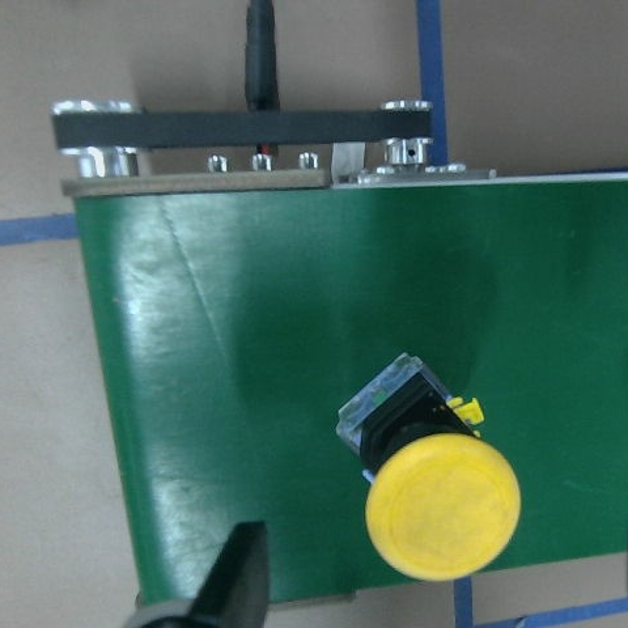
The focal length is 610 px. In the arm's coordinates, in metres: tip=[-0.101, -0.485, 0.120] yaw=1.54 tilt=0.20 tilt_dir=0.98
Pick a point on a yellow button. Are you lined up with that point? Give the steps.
Yellow button: pixel (442, 504)
Spot straight below the gripper: (442, 532)
Gap right in the image ≈ 0.000 m
Gap up in the image ≈ 0.008 m
Image right, in the arm's axes = (cos(yaw), sin(yaw)) = (cos(1.54), sin(1.54)) = (0.031, 1.000)
Image up, in the arm's axes = (-sin(yaw), cos(yaw)) = (-1.000, 0.031)
Move = gap right × image right + gap up × image up = 0.000 × (0.031, 1.000) + 0.008 × (-1.000, 0.031) = (-0.008, 0.000) m
New position = tip + move = (-0.101, -0.485) + (-0.008, 0.000) = (-0.109, -0.485) m
Distance to move = √((-0.008)² + 0.000²) = 0.008 m
Lined up (within 0.02 m)? 0.008 < 0.02, so yes
